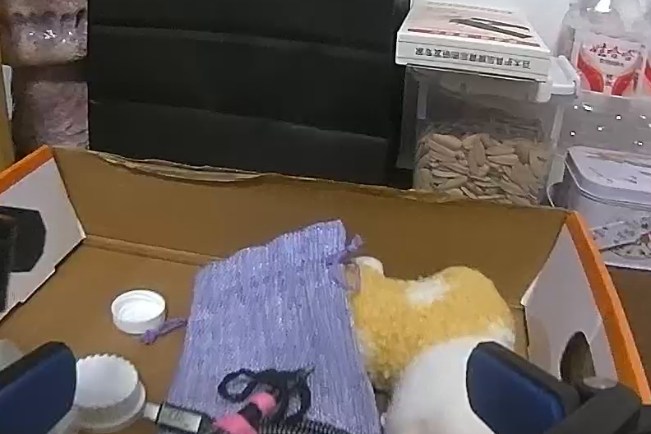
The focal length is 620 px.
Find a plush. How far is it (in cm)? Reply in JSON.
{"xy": [440, 314], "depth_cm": 26.0}
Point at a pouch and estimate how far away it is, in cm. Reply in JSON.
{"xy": [276, 306], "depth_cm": 29.2}
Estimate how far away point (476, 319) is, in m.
0.254
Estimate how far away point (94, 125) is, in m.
0.514
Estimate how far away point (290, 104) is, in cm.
45.1
